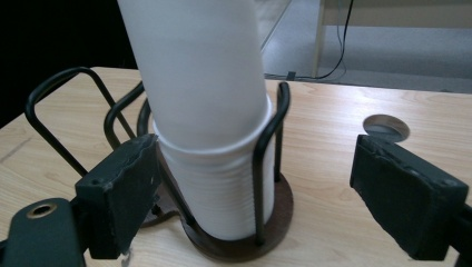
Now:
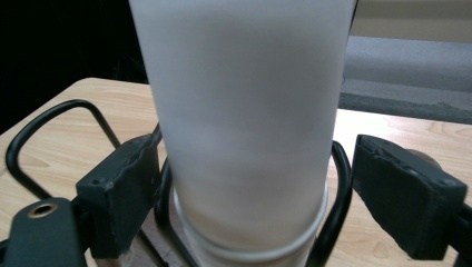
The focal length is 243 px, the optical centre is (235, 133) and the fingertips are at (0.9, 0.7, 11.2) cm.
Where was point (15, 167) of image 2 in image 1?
[31, 116]
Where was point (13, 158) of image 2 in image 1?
[30, 108]
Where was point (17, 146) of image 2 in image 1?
[32, 100]
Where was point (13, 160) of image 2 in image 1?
[31, 110]
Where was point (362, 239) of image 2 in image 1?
[330, 187]
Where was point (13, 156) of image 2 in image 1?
[30, 107]
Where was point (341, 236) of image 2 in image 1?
[312, 185]
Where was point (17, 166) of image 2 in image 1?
[33, 115]
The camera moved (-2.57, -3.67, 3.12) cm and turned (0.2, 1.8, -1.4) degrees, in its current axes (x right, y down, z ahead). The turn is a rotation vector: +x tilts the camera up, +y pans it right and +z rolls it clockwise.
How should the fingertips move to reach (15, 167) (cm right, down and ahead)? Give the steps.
In image 1: (31, 116)
Lens distortion: small
Without the rotation = (31, 116) rotated by (-0.2, -1.8, 1.4) degrees = (18, 111)
Parallax in y = 111 - 167 = -56 px
Pixels from centre = 111 - 133 = -22 px
Depth = (focal length * move down - pixels from centre * move ahead) / parallax = (243 * (-3.67) - (-22) * 3.12) / (-56) = (-891.81 - (-68.64)) / (-56) = -823.17 / (-56) = 14.7 cm
Right of the camera ≈ -13.5 cm
Down from the camera ≈ 2.1 cm
Offset = (right, down, depth) - fingertips = (-13.5, 2.1, 14.7) - (0.9, 0.7, 11.2) = (-14.4, 1.4, 3.5) cm
Would closing now pinch that exact spot? no
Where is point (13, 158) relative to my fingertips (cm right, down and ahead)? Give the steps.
In image 1: (30, 108)
Lens distortion: small
Without the rotation = (30, 108) rotated by (-0.2, -1.8, 1.4) degrees = (17, 103)
Parallax in y = 103 - 158 = -55 px
Pixels from centre = 103 - 133 = -30 px
Depth = (focal length * move down - pixels from centre * move ahead) / parallax = (243 * (-3.67) - (-30) * 3.12) / (-55) = (-891.81 - (-93.6)) / (-55) = -798.21 / (-55) = 14.5 cm
Right of the camera ≈ -13.4 cm
Down from the camera ≈ 1.5 cm
Offset = (right, down, depth) - fingertips = (-13.4, 1.5, 14.5) - (0.9, 0.7, 11.2) = (-14.3, 0.8, 3.3) cm
Would closing now pinch that exact spot? no
